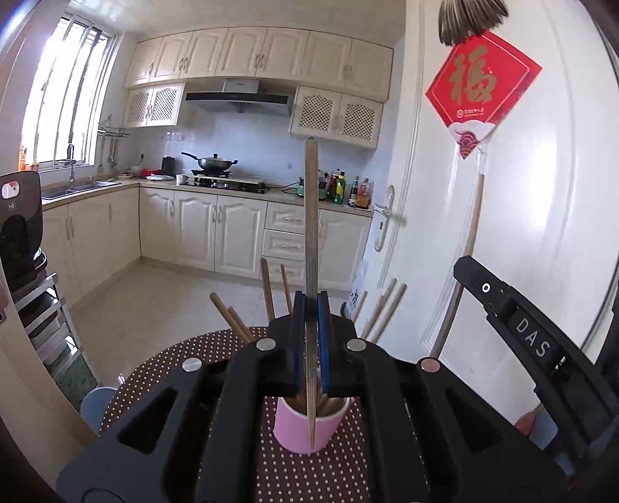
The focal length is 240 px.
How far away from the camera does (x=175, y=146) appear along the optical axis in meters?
2.06

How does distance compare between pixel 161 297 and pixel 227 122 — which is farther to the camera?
pixel 227 122

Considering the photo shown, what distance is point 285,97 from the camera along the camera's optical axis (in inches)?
66.15

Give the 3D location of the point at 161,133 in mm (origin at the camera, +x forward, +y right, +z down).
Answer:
(2000, -1615, -1196)

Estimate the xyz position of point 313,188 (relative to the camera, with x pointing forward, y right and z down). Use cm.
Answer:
(11.5, 0.0, -2.8)

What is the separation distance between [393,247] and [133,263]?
2.24 m

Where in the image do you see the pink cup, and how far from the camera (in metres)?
(293, 431), 0.213 metres

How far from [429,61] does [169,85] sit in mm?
2265

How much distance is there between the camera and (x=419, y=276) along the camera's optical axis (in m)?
0.64

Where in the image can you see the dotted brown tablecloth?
[163,372]

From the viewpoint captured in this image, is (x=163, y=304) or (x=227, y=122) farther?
(x=227, y=122)

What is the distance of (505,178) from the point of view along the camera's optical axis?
36.1 centimetres

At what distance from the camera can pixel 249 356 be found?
0.07 m

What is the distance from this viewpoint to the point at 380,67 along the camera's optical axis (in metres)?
1.65

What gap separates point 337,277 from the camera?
6.603 ft

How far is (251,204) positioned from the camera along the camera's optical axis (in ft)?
6.00

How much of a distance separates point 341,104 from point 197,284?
6.467 feet

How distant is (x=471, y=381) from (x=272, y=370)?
525mm
